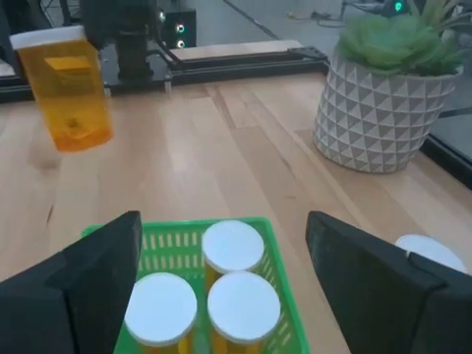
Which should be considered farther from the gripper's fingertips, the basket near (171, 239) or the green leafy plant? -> The green leafy plant.
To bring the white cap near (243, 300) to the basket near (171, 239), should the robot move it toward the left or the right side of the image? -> Left.
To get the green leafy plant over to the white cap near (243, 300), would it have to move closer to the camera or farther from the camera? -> Closer.
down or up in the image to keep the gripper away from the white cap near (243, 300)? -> Up.
